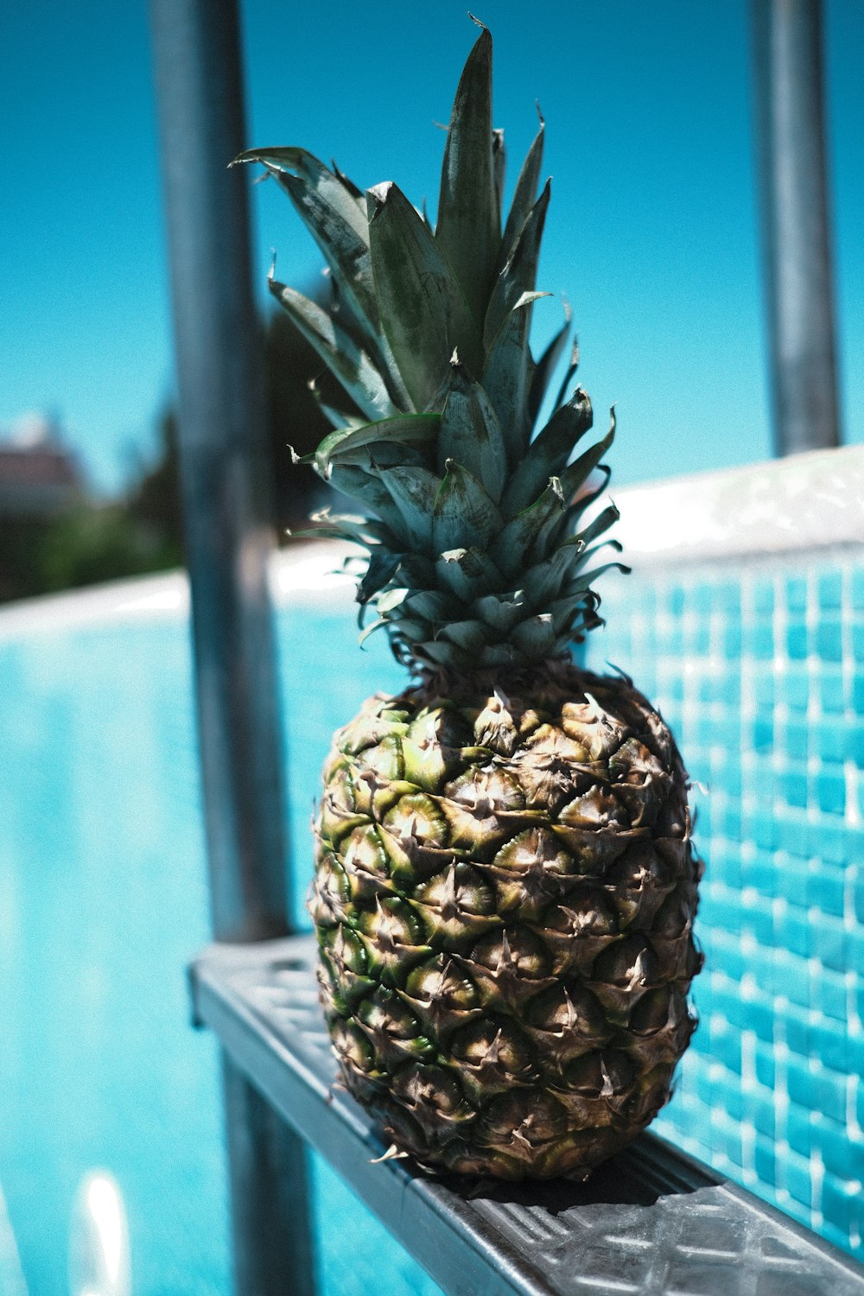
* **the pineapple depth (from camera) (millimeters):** 356
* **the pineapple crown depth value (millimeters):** 352
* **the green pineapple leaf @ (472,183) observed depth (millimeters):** 362
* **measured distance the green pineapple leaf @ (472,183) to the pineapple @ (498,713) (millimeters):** 147
